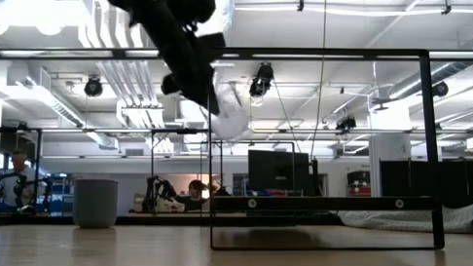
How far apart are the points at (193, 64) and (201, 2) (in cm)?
14.8
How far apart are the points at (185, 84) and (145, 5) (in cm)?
13.9
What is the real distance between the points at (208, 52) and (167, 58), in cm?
9.6
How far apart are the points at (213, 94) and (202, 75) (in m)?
0.042
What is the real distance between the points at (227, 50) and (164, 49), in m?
0.108
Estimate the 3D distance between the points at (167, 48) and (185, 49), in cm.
2.9
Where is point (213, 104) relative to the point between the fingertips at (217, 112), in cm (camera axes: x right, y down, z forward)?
-0.8, -1.1, -1.2
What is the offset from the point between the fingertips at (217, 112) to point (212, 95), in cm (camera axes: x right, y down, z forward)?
-1.0, -2.6, -1.7
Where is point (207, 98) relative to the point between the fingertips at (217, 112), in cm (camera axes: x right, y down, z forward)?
-1.9, -2.0, -2.1
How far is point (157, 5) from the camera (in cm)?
51.0
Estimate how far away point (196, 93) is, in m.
0.542
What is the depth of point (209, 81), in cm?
55.1
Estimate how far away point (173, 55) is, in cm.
52.9
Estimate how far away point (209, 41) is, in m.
0.546
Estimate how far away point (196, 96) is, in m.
0.556
